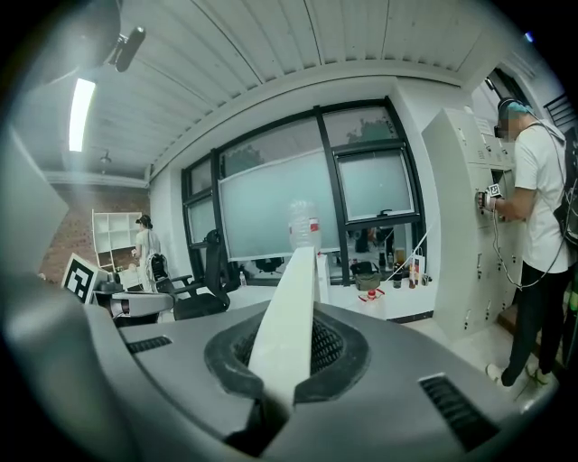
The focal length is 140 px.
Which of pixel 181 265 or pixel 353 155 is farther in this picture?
pixel 181 265

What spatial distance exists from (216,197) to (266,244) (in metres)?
1.085

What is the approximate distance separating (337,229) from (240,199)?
1.361 m

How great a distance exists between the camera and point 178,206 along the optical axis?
2.025m

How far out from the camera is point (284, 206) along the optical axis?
165.4cm

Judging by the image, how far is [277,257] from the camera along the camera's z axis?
5.716ft

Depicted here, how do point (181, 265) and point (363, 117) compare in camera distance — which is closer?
point (363, 117)

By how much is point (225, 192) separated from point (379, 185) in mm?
2093

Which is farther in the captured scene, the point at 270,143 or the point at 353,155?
the point at 270,143

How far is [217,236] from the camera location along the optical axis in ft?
4.324

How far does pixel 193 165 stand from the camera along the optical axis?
2090mm

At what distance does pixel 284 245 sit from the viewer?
1.701 metres

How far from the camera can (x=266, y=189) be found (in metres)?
1.708

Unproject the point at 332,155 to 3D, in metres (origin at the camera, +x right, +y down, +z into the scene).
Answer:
(0.454, -0.863, 1.385)

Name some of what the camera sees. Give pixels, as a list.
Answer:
- white strip [294, 290]

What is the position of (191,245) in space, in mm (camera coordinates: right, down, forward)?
(-1810, 255, 2104)

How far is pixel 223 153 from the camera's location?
1.919 metres

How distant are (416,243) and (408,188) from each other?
0.655 m
